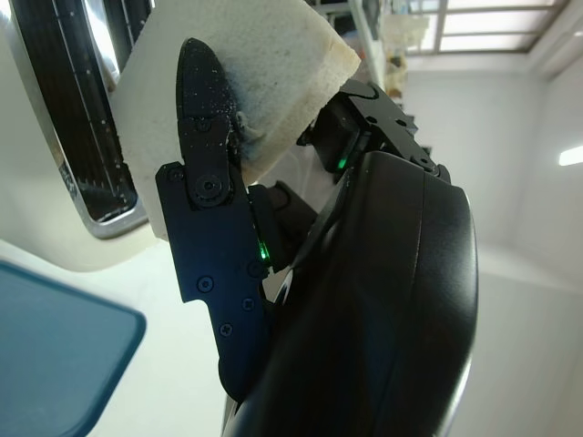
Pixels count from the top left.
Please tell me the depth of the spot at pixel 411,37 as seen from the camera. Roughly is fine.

171 centimetres

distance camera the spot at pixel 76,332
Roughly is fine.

32 centimetres

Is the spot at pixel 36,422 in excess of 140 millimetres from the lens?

yes

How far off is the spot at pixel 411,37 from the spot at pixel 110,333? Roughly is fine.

212 centimetres

